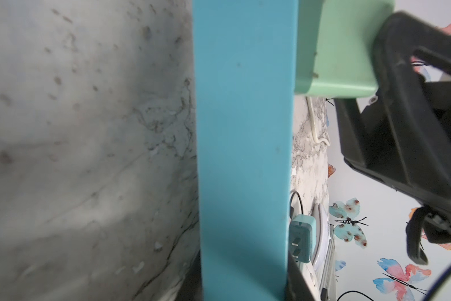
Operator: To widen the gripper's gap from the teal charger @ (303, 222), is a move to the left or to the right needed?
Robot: left
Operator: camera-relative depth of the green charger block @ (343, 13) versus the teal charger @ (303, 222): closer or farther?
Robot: closer
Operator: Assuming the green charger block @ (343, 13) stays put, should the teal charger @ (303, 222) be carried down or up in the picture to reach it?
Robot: up
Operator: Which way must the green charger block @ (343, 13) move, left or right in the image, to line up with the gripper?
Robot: left
